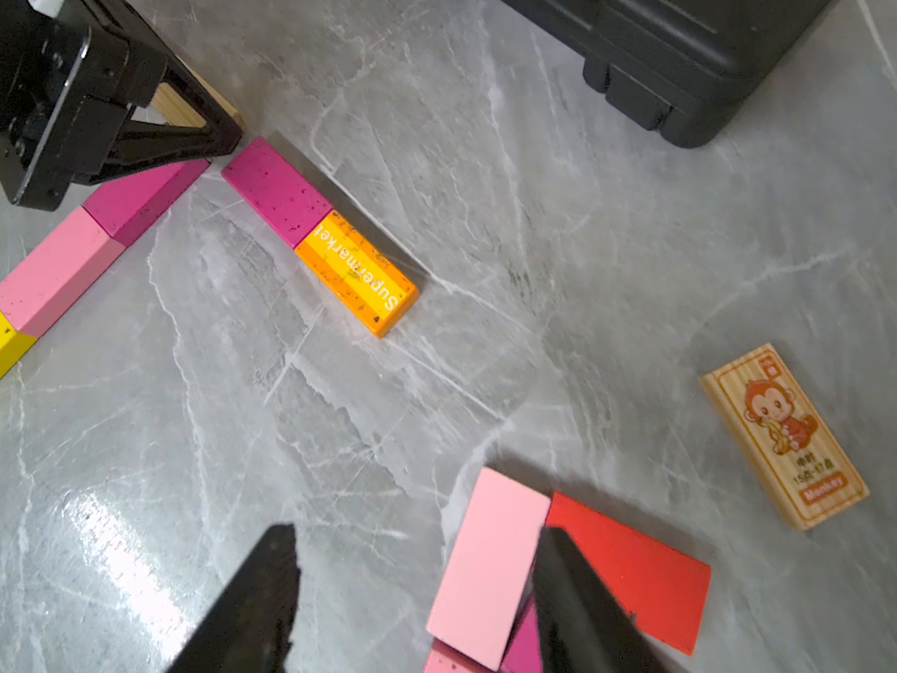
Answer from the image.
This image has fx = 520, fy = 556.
How much space is there between your fingertips and the pale pink block @ (486, 563)? No need to be exact.
Estimated at 13 centimetres.
